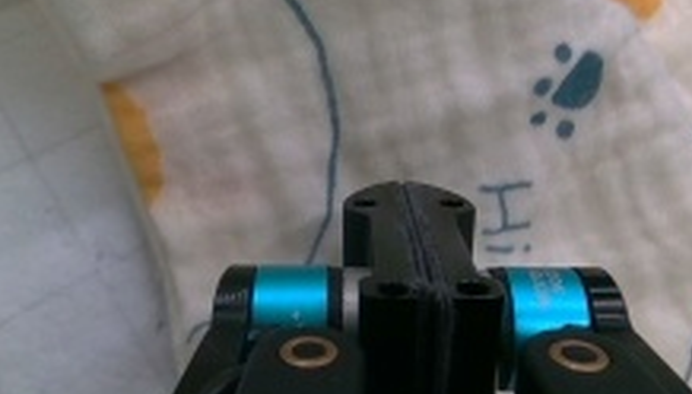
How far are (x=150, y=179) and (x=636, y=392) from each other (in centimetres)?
7.0

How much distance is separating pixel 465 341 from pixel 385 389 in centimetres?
1.0

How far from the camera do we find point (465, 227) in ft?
0.30

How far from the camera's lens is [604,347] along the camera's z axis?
0.07 meters

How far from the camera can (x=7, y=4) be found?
0.414ft

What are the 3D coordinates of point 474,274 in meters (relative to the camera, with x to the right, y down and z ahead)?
(0.015, 0.009, 0.079)

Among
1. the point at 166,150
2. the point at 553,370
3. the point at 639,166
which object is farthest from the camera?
the point at 639,166

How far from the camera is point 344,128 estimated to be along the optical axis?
0.10m

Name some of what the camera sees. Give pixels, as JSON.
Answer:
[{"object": "cloth", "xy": [614, 68]}]

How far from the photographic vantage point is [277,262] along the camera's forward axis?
9.8 cm

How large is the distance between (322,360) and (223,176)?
0.123ft

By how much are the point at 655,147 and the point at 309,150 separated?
6.0 centimetres

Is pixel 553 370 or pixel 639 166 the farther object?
pixel 639 166

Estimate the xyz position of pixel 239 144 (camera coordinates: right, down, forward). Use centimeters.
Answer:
(-1.5, -0.7, 9.8)

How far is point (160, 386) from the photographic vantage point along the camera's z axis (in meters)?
0.10

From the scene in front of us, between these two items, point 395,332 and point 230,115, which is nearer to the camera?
point 395,332

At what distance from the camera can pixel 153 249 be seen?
0.357 ft

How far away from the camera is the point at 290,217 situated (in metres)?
0.10
